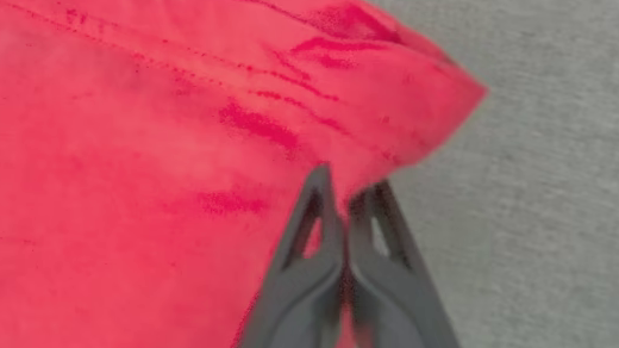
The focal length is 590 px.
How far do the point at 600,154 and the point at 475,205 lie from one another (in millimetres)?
39

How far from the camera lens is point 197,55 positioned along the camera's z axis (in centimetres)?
17.2

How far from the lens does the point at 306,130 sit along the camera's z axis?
0.160m

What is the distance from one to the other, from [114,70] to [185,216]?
0.048 metres

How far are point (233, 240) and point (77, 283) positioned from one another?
1.94 inches

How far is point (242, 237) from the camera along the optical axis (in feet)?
0.553

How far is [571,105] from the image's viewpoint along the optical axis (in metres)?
0.164

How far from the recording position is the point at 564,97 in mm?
164

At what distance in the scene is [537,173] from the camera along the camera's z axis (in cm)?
16.4

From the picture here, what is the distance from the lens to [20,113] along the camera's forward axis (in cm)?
17.9

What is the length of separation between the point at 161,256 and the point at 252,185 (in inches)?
1.36

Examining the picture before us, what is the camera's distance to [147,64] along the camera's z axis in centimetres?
17.4

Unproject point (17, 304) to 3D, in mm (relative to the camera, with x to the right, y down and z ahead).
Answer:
(-87, 39, 178)

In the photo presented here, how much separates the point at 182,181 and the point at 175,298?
3.4 cm

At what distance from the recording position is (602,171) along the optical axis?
0.531 feet

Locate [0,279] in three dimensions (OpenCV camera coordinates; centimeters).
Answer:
(-9.3, 3.1, 17.9)

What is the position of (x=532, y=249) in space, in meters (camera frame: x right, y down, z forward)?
(0.063, 0.021, 0.163)
